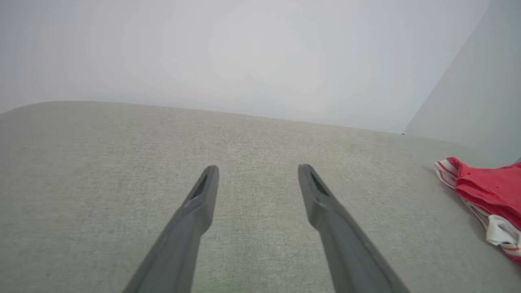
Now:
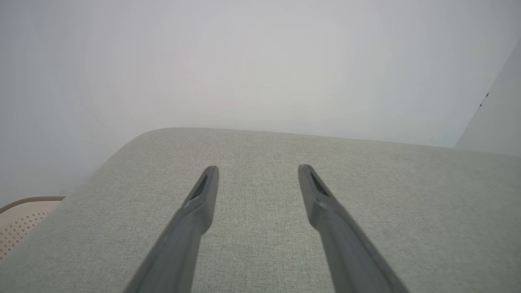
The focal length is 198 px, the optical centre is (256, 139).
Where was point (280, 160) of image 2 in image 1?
[201, 155]
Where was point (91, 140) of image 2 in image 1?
out of view
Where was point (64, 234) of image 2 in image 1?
out of view
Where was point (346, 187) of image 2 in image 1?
[289, 196]
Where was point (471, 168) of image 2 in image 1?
[427, 161]
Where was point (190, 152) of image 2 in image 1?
[59, 142]
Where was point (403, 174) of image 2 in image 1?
[359, 173]
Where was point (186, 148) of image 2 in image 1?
[54, 135]
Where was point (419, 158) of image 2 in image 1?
[375, 149]
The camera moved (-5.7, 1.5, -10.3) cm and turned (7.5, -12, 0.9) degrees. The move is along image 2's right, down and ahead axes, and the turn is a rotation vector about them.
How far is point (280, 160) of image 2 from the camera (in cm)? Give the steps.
Same point in image 1: (201, 155)
Lens distortion: small
Corrected for the turn = (201, 155) rotated by (-7.5, 12, -0.9) degrees = (244, 181)
Parallax in x = 244 - 280 = -36 px
Pixels from centre = 244 - 256 = -12 px
Depth = (focal length × move right - pixels from centre × move ahead) / parallax = (198 × (-5.7) - (-12) × (-10.3)) / (-36) = (-1128.6 - 123.6) / (-36) = -1252.2 / (-36) = 34.8 cm
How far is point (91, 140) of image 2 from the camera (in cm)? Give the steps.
Same point in image 1: out of view, so can't triangulate
Depth ≈ 54.9 cm
